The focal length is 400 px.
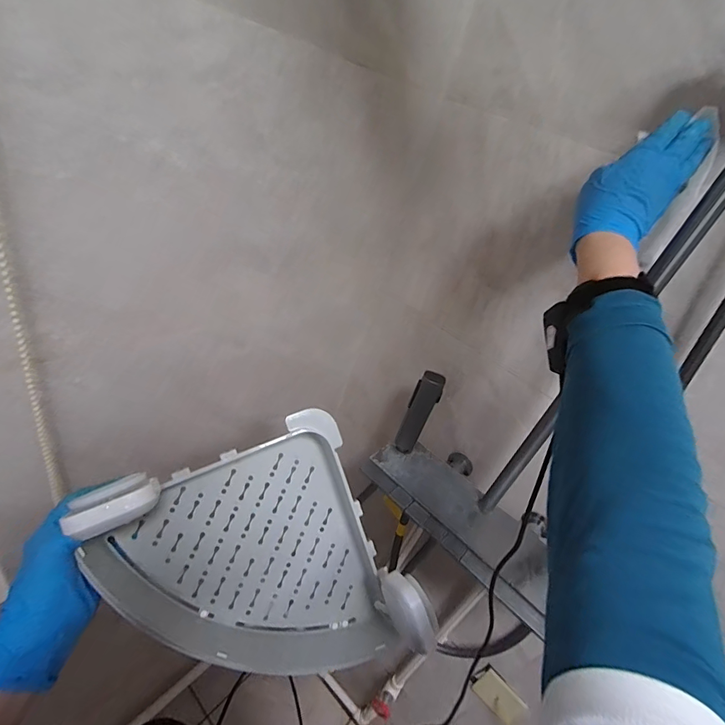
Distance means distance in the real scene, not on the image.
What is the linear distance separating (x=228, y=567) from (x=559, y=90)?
0.663 metres

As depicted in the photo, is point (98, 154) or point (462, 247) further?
point (462, 247)

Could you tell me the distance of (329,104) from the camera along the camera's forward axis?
0.442 meters

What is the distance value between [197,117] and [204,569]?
0.437 meters

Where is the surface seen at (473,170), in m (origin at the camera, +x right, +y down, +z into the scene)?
(0.156, -0.270, 0.565)

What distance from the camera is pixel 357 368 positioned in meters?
0.822

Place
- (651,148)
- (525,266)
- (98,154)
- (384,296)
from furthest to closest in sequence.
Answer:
1. (384,296)
2. (525,266)
3. (651,148)
4. (98,154)

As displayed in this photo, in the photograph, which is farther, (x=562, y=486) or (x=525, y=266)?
(x=525, y=266)

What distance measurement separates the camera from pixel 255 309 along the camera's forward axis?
534mm

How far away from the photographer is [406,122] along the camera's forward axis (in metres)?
0.540

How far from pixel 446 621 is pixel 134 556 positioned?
0.653 m

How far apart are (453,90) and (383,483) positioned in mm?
564

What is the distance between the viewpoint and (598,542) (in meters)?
0.216

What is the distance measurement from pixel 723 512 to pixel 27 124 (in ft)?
2.474

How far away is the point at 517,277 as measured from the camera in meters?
0.568

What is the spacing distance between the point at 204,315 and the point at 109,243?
0.136 meters

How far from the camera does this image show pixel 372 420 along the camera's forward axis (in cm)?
83.4

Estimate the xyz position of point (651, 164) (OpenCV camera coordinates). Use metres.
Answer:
(0.263, -0.180, 0.364)

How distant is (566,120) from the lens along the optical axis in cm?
47.9

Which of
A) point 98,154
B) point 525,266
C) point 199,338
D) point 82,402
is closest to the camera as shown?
point 98,154

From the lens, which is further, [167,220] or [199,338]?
[199,338]

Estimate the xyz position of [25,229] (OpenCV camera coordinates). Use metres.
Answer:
(-0.256, -0.102, 0.305)

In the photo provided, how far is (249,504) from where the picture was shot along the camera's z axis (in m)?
0.440
